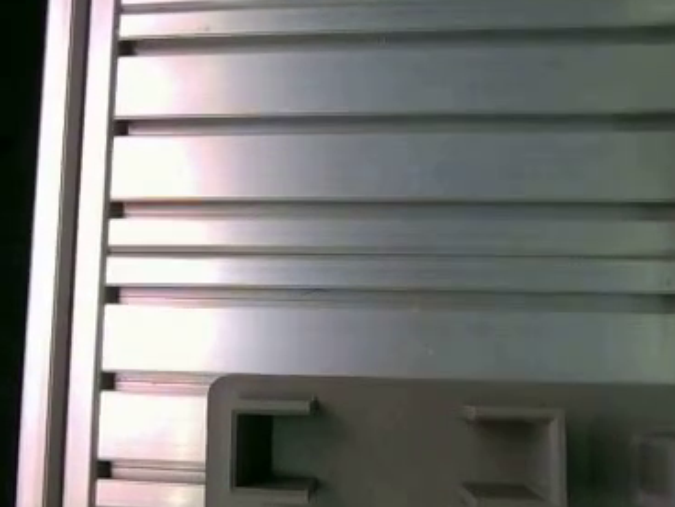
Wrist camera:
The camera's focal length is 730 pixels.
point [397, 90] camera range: 332 mm
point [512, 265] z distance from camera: 326 mm
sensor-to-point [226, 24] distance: 333 mm
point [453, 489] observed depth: 313 mm
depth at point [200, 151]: 325 mm
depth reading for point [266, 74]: 331 mm
